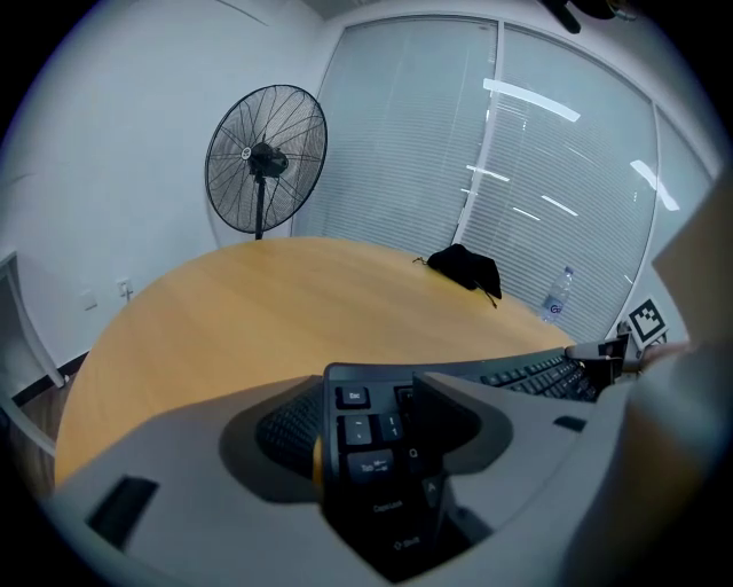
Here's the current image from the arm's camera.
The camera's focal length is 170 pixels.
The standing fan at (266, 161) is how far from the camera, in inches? Estimated at 25.9 in.
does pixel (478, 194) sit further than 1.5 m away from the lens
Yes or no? no
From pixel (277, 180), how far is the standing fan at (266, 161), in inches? I get 4.9 in.
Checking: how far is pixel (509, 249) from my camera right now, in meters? I'd say 0.657 m.
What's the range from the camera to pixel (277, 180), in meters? Maybe 0.772 m.
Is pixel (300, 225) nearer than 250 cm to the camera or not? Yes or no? yes
